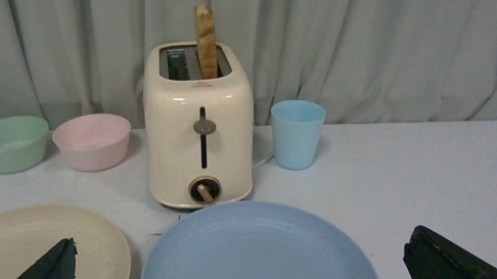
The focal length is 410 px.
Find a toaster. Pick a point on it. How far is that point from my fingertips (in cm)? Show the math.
Where the fingertips would meet: pixel (223, 241), depth ≈ 10.0 cm
Toaster: pixel (198, 119), depth ≈ 45.4 cm
Ahead = object depth - fingertip depth = 45.4 - 10.0 = 35.4 cm
Right of the fingertips ≈ 0.0 cm
Down from the fingertips ≈ -5.7 cm
Straight-line distance = √(ahead² + right² + down²) = √(35.4² + 0.0² + (-5.7)²) = 35.9 cm
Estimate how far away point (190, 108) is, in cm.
45.1
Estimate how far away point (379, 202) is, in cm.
53.1
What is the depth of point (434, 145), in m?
0.661
